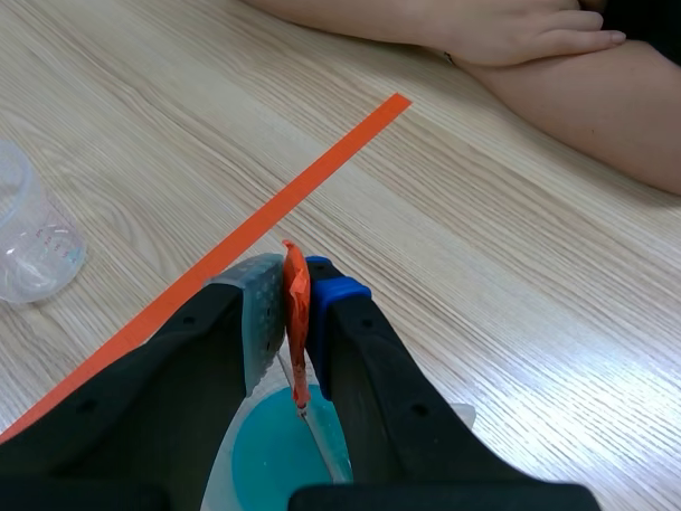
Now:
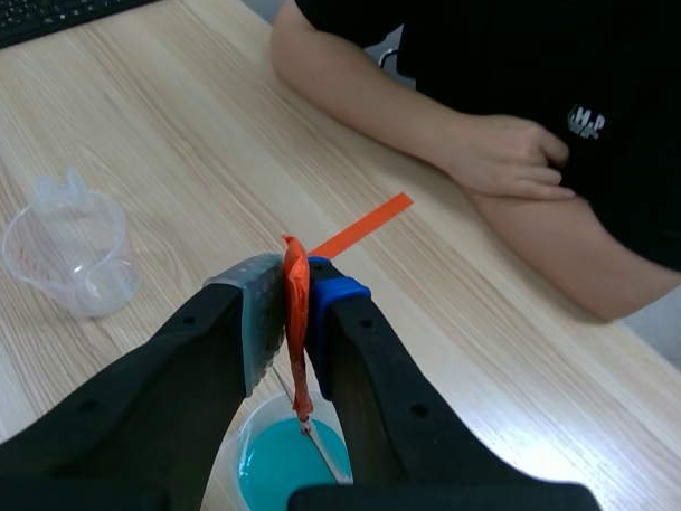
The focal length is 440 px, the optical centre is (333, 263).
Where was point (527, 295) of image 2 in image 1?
[578, 187]
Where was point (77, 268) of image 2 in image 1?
[11, 250]
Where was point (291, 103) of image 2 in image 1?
[247, 20]
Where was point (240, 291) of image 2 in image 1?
on the gripper
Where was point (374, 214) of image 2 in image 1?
[364, 124]
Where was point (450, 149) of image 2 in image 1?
[446, 17]
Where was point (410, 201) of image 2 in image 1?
[408, 102]
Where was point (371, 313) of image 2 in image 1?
on the gripper
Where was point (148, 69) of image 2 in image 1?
[77, 16]
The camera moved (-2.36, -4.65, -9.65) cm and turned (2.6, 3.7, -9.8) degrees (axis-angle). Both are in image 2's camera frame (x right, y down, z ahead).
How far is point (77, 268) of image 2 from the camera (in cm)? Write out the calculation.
Same point in image 1: (11, 250)
Lens distortion: small
Corrected for the turn = (11, 250) rotated by (-2.6, -3.7, 9.8) degrees = (-28, 210)
Disparity in x = -28 - 77 = -105 px
Pixels from centre = -28 - 333 = -361 px
Depth = (focal length * move right - pixels from centre * move ahead) / disparity = (440 * (-2.36) - (-361) * (-9.65)) / (-105) = (-1038.4 - 3483.65) / (-105) = -4522.05 / (-105) = 43.1 cm
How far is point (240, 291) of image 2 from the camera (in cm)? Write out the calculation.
Same point in image 1: it moves with the camera, so can't triangulate
Depth ~ 10.0 cm
